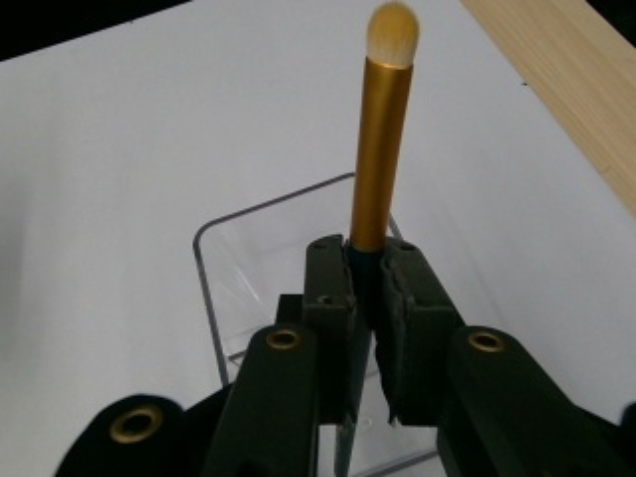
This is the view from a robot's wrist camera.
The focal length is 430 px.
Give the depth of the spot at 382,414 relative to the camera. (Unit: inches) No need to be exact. 8 in
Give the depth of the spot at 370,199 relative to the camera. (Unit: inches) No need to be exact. 3 in
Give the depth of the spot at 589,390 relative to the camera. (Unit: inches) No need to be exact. 8 in
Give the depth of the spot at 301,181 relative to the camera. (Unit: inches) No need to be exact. 11 in
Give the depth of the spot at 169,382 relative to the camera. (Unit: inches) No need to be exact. 9 in
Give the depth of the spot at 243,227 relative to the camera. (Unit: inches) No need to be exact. 6 in
